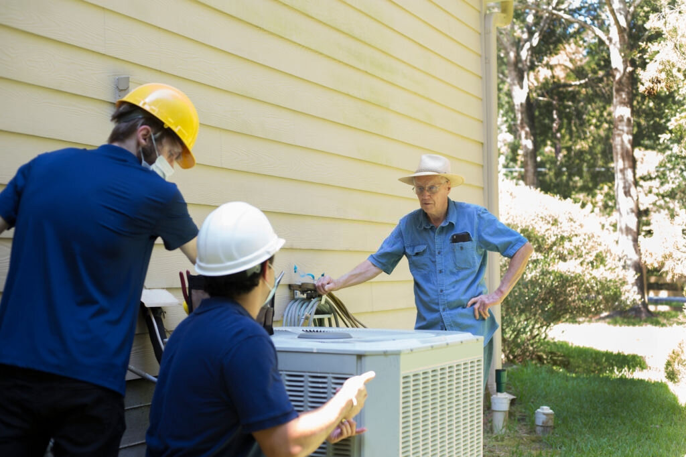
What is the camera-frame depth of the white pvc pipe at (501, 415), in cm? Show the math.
Opposite edges: (505, 392), (493, 433)
Physical size across the line of sight ≈ 33.3 cm
Size in the image = √((505 − 493)² + (433 − 392)²) = 43 px
Focal length ≈ 730 px
Distance = focal length × physical size / size in the image = 730 × 33.3 / 43 = 565.3 cm
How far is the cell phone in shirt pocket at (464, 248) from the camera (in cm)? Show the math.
Opposite edges: (460, 232), (467, 269)
Physical size across the line of sight ≈ 19.4 cm
Size in the image = √((467 − 460)² + (269 − 232)²) = 38 px
Distance = focal length × physical size / size in the image = 730 × 19.4 / 38 = 372.7 cm
